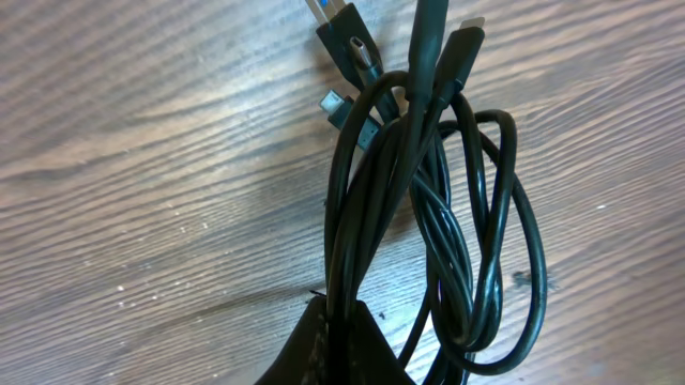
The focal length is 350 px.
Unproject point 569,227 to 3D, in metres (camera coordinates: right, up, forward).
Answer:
(0.136, -0.021, 0.208)

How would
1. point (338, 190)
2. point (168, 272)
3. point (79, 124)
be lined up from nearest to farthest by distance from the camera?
point (338, 190) → point (79, 124) → point (168, 272)

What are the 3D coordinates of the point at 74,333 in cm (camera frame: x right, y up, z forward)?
(-16.3, -8.5, 20.9)

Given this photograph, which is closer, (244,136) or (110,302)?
(244,136)

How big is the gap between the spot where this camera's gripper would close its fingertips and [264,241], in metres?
0.113

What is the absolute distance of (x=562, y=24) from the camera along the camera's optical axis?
177 millimetres

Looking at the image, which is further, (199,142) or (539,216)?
(539,216)

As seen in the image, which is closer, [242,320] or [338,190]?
[338,190]

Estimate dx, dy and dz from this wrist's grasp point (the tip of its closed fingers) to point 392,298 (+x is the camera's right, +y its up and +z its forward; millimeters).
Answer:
(31, -32, 119)

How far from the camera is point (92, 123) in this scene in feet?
0.583

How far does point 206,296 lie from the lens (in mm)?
207

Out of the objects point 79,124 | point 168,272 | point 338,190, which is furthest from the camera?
point 168,272

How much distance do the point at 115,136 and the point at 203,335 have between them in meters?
0.127

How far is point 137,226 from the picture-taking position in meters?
0.193

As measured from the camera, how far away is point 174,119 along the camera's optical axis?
0.179 metres

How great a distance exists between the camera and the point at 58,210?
188 mm

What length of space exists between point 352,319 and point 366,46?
0.422 feet

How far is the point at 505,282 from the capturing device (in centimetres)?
21.5

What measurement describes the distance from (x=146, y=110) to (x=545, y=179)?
22.1 cm

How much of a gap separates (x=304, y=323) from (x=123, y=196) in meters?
0.160

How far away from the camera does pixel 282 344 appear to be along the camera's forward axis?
21.9 cm

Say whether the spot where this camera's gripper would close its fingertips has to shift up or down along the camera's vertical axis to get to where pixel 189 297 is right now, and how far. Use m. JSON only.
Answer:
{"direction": "down", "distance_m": 0.029}

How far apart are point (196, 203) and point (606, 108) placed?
23.2 centimetres

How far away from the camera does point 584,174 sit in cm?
19.9

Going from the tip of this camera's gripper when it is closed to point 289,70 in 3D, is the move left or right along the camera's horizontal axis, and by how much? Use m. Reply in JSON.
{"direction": "left", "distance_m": 0.026}

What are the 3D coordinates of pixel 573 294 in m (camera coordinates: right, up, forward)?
(0.147, -0.065, 0.220)

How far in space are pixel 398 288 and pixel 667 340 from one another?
0.627 ft
